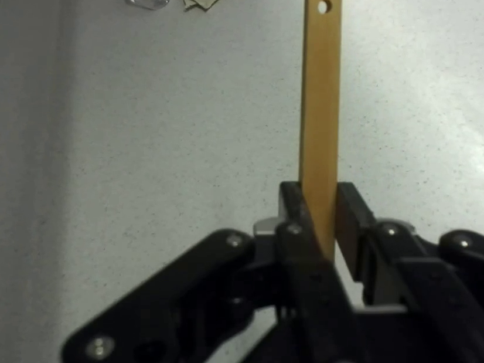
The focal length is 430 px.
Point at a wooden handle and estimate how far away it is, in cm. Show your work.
Pixel: (321, 50)
Edges: (301, 110), (338, 111)
Span in pixels = sqrt((338 - 301)**2 + (111 - 110)**2) = 37 px
True span ~ 1.3 cm
Depth = focal length * true span / span in pixels = 430 * 1.3 / 37 = 15.1 cm
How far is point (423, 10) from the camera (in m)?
0.435
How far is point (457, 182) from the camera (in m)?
0.332
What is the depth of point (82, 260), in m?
0.413
